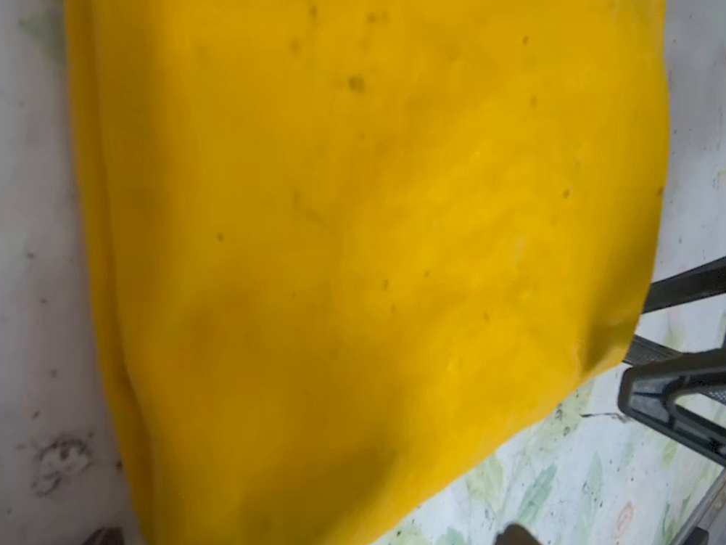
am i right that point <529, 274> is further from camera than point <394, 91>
yes
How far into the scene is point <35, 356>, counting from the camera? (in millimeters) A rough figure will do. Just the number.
77
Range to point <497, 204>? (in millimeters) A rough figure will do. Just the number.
123
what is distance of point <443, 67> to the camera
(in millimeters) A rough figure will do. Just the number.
102
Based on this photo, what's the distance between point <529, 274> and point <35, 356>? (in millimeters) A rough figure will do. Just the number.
119
